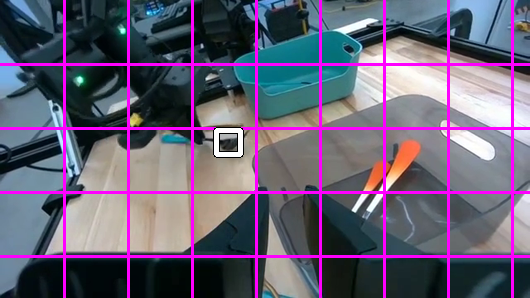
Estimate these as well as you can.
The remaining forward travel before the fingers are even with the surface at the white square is 12.1 inches.
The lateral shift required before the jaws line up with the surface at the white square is 2.6 inches left.
